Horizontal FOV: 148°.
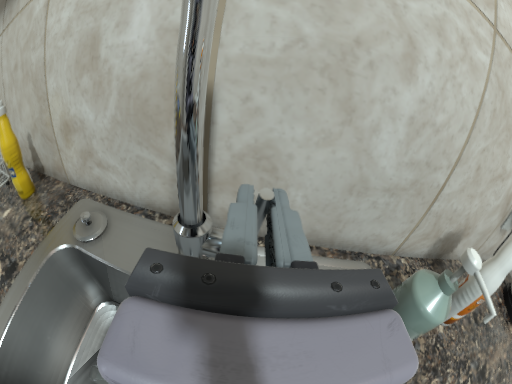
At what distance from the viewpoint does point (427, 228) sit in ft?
0.83

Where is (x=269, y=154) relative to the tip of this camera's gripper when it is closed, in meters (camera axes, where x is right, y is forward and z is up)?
(0.012, 0.068, 0.050)

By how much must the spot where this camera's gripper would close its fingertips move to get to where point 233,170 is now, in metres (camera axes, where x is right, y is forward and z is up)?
(-0.031, 0.086, 0.034)

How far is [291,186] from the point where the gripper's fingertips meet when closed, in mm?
98

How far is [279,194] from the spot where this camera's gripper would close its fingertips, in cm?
2.1

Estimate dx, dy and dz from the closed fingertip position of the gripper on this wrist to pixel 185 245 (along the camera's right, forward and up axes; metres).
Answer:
(-0.075, 0.035, -0.046)

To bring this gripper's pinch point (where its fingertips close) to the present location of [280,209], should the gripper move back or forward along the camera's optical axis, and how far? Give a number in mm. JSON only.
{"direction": "back", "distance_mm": 32}

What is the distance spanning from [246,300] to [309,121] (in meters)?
0.18

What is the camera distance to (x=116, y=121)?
0.701 feet

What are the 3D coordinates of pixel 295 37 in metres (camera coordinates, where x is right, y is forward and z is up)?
(0.037, 0.144, 0.144)

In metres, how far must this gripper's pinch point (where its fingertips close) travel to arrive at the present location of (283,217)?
0.04

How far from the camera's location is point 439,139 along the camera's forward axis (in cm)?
17.0

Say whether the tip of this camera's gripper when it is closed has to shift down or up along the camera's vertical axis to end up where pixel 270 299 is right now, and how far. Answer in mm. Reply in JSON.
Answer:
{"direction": "down", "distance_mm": 24}

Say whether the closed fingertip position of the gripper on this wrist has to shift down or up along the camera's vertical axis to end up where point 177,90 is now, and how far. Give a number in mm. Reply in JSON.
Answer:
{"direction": "up", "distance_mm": 74}

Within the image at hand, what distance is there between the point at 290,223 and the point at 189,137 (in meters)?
0.09

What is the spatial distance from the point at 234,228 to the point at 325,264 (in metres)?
0.22

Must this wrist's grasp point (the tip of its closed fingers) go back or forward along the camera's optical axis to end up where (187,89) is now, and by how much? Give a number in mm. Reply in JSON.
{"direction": "back", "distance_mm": 43}

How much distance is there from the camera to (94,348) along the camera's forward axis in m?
0.20

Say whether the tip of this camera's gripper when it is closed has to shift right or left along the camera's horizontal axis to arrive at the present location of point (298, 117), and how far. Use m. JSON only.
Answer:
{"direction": "right", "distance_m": 0.040}

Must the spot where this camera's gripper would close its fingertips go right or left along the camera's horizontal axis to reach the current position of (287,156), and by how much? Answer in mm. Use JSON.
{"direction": "right", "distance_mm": 32}
